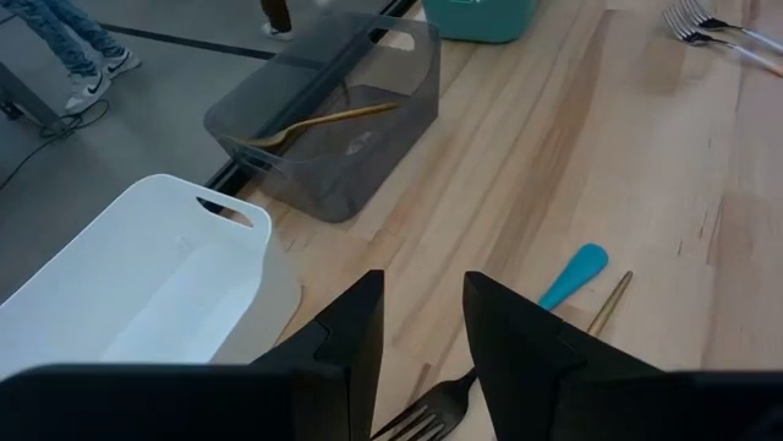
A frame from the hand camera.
Would moving the gripper right in the camera's view bring it closer to the blue handle?
Yes.
Hand placement for shoving the blue handle toward the gripper: right or left side of it, from the camera's view?
Right.
